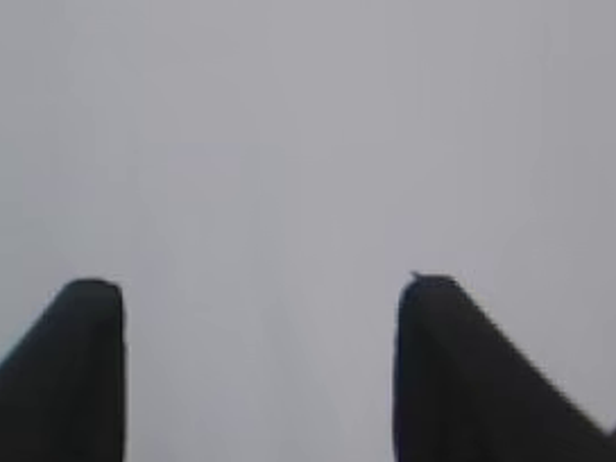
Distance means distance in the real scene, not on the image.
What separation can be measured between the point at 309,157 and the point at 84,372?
294 millimetres

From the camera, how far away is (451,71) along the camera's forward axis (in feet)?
1.34

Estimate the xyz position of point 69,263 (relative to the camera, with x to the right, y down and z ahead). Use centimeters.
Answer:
(-7.8, 1.1, 36.7)

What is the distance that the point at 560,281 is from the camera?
372 mm

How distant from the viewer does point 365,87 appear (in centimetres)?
40.5

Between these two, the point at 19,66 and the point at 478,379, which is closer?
the point at 478,379

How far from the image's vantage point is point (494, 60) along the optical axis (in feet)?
1.35

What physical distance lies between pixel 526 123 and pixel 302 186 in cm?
8.4

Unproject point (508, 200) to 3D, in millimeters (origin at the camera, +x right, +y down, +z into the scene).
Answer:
(68, -11, 384)

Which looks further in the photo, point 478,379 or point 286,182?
point 286,182

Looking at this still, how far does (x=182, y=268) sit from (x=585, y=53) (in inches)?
6.67

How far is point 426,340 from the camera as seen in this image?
0.349 feet

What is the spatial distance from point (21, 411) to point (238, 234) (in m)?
0.28

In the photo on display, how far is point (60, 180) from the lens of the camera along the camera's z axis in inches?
14.99

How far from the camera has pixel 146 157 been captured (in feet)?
1.27

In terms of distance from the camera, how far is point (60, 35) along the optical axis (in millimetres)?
410

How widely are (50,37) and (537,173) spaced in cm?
18.4

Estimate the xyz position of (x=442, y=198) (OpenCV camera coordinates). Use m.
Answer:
(0.046, -0.011, 0.384)

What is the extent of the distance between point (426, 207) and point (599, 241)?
0.185ft

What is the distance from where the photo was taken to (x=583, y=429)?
92 mm
